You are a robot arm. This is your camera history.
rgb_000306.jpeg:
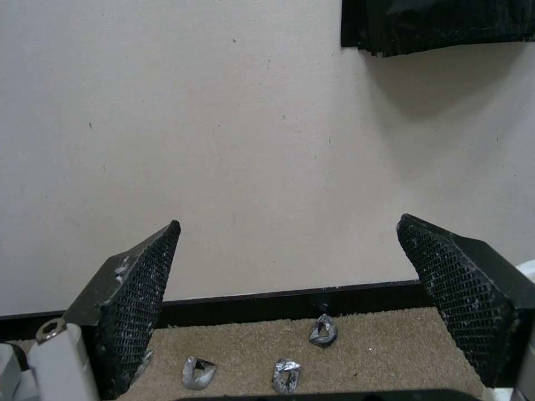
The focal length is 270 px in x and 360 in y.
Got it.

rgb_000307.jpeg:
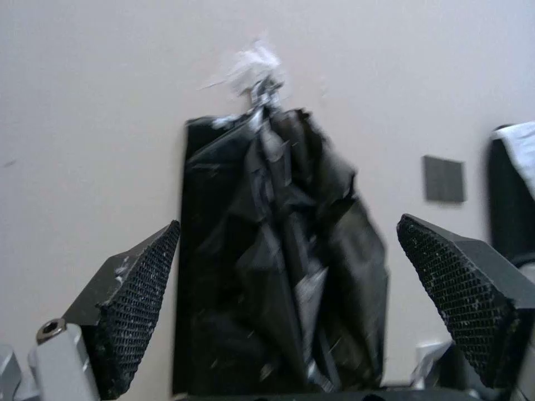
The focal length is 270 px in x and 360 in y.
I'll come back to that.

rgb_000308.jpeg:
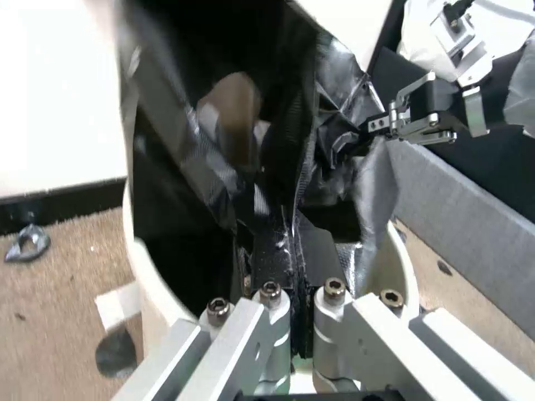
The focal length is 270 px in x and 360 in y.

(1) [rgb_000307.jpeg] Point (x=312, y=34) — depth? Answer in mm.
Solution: Around 584 millimeters
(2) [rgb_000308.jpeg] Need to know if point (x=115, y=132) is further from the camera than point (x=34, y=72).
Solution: Yes
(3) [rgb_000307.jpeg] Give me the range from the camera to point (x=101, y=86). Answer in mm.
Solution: Around 401 millimeters
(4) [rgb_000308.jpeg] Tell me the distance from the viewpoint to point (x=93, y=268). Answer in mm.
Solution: Around 450 millimeters
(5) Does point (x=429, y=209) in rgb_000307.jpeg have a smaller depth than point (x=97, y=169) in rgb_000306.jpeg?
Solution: No
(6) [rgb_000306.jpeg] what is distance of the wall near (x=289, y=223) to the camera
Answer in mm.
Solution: Around 507 millimeters
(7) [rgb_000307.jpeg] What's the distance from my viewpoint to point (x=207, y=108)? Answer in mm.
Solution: Around 471 millimeters
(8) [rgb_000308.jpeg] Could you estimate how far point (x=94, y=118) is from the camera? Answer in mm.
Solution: Around 460 millimeters
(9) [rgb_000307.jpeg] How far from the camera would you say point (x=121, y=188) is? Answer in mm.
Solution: Around 402 millimeters
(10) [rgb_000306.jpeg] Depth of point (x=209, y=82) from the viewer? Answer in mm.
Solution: Around 425 millimeters
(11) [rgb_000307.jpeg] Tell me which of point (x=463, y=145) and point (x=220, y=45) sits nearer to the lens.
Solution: Point (x=220, y=45)
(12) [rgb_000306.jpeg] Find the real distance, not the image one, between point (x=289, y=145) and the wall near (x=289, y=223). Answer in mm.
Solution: Around 112 millimeters
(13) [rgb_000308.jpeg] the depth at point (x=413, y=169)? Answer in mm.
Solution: Around 893 millimeters
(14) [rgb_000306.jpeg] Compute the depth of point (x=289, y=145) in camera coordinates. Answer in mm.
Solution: Around 458 millimeters
